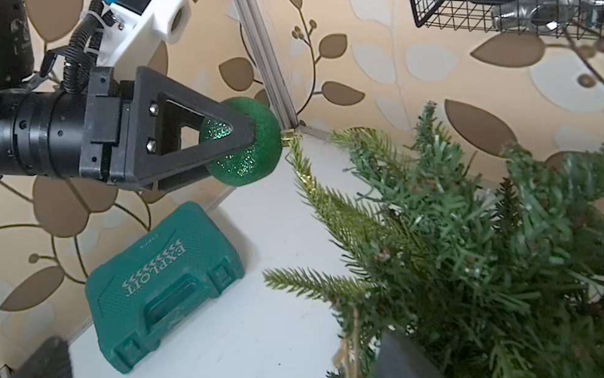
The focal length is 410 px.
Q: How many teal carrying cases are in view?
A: There is one teal carrying case.
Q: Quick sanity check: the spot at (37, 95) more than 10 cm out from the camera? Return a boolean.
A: True
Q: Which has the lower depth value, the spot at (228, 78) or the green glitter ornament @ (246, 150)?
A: The green glitter ornament @ (246, 150).
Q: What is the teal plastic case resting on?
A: The teal case is resting on a white surface.
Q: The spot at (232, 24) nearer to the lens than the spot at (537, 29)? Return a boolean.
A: False
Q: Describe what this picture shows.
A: A black robotic gripper holds a shiny green ball beside an artificial evergreen tree, with a teal case on a white surface and leaf-patterned wallpaper behind.
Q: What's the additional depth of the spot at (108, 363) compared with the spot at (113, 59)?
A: About 40.5 cm.
